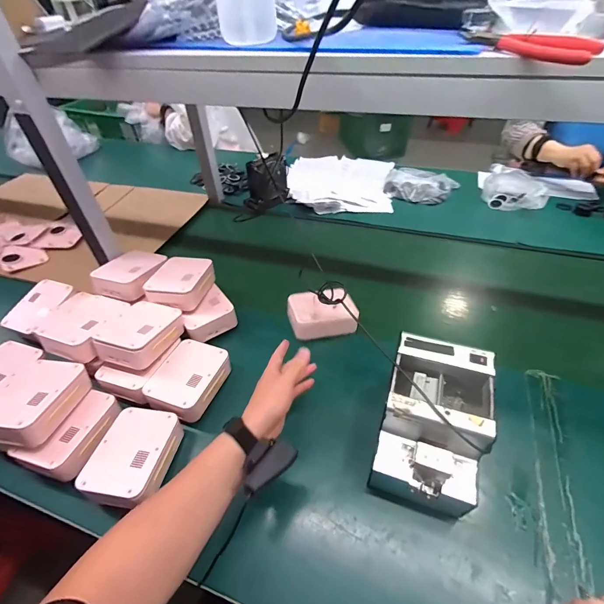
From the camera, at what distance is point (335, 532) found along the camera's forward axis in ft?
1.474

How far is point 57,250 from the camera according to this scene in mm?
901

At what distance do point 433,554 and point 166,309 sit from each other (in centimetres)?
56.6

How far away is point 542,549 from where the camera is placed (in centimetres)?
42.0

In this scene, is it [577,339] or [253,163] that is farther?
[577,339]

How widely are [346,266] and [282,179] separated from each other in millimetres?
340

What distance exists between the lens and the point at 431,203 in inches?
39.69

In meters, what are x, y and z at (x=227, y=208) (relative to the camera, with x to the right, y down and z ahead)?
(-0.236, -0.298, 1.071)

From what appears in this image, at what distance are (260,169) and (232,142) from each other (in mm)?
611

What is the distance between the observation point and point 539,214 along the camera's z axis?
37.39 inches

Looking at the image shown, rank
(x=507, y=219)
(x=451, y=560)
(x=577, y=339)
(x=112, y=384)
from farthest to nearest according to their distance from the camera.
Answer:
(x=577, y=339) → (x=507, y=219) → (x=112, y=384) → (x=451, y=560)

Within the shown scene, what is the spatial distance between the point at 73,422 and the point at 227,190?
791mm

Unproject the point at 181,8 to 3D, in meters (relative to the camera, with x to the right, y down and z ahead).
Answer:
(-0.156, -0.380, 0.436)

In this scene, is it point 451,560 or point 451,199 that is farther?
point 451,199

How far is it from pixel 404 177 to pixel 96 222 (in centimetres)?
84.8

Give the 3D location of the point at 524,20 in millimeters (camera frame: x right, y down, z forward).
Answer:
(242, -306, 365)

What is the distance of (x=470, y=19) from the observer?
1.249 feet

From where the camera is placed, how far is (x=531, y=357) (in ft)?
3.863

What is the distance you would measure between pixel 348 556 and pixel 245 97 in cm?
67.6

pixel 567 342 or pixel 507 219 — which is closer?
pixel 507 219

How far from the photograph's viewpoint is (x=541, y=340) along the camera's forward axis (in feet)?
3.777

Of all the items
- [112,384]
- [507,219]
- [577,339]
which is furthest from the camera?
[577,339]

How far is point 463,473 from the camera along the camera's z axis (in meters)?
0.417
